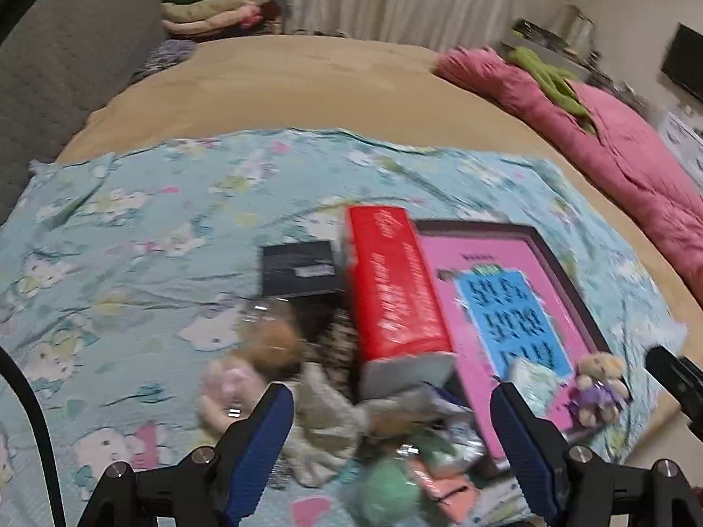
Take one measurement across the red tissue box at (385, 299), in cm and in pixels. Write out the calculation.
Real size ≈ 6.8 cm
Opposite edges: (353, 303), (435, 295)
Size in the image = sqrt((435 - 353)^2 + (303 - 295)^2) = 82 px
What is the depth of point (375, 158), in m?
0.548
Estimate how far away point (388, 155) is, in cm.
56.0
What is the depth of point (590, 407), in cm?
30.0
